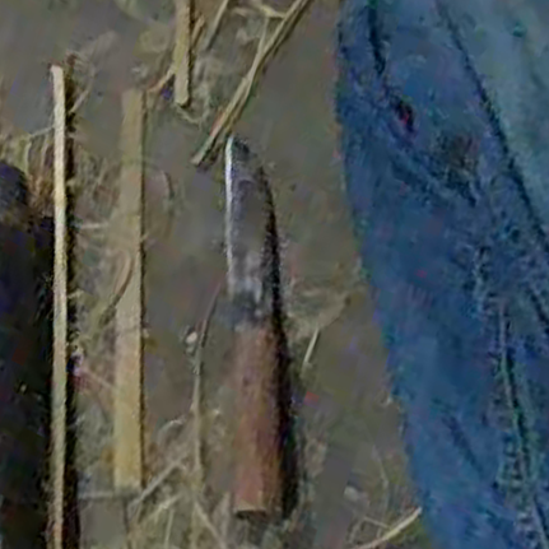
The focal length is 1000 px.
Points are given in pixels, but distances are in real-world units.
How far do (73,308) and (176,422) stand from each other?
11.4 cm

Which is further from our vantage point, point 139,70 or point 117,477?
point 139,70

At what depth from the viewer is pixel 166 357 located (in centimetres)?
73.2

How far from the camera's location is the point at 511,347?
0.518 meters

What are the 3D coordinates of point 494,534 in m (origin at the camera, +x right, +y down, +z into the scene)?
(0.115, 0.136, 0.549)

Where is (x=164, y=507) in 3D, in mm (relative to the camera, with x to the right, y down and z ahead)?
(-74, 156, 680)

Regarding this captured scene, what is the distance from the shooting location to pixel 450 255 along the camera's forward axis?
0.527m

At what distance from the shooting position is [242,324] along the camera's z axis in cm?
73.9

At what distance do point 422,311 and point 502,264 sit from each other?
0.223 ft

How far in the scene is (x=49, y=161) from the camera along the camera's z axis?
800 mm

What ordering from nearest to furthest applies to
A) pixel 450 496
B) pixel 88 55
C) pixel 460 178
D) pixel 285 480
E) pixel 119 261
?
pixel 460 178 < pixel 450 496 < pixel 285 480 < pixel 119 261 < pixel 88 55

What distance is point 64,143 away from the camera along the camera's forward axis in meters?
0.812

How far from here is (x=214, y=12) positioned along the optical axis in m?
0.887

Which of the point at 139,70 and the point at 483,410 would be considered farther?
the point at 139,70

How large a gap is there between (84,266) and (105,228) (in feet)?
0.127

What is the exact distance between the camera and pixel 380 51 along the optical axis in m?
0.512

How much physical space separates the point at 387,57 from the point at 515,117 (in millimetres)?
71

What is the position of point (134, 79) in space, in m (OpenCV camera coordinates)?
(-0.121, -0.169, 0.856)

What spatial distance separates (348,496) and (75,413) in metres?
0.196

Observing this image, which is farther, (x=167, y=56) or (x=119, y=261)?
(x=167, y=56)

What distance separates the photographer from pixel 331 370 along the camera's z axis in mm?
733

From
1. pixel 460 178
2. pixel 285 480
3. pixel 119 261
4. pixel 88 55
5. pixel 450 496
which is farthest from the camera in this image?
pixel 88 55

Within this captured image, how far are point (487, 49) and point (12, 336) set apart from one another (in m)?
0.383
